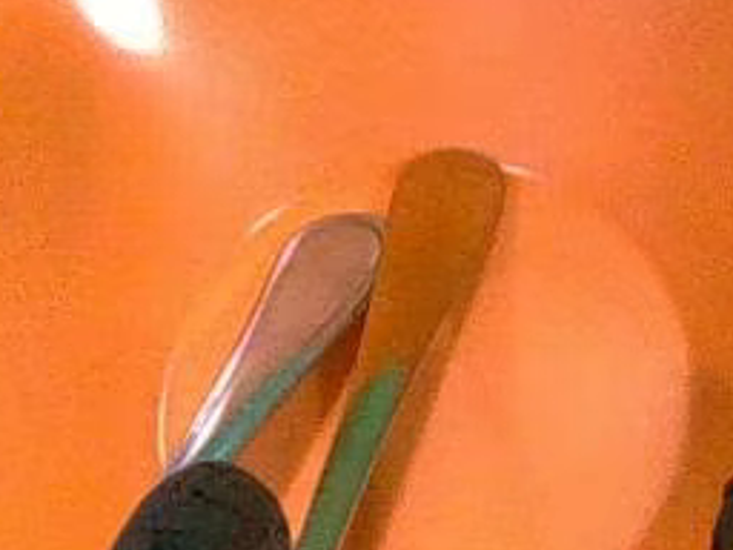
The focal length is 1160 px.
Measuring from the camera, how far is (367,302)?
185 millimetres

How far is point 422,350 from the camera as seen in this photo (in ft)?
0.579

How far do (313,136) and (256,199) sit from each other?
0.014 meters

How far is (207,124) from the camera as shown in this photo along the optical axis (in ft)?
0.650

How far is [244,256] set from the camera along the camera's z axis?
0.650 feet

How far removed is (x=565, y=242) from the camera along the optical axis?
0.603 ft

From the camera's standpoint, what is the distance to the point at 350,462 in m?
0.168

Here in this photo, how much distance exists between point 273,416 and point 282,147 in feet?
0.155

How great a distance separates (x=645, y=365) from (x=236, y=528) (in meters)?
0.099

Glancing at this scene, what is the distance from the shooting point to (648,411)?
16.7 cm

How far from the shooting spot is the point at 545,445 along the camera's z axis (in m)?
0.168

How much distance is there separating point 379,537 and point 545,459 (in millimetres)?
27

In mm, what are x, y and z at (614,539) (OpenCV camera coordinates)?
(35, 37, 159)

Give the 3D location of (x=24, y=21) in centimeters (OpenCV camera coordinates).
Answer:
(-5.4, -3.9, 19.0)

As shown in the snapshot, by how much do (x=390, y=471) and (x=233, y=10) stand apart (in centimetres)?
8.1

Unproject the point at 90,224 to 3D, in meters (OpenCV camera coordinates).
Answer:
(-0.045, -0.008, 0.193)

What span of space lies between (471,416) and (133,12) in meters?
0.086

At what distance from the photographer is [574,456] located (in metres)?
0.166
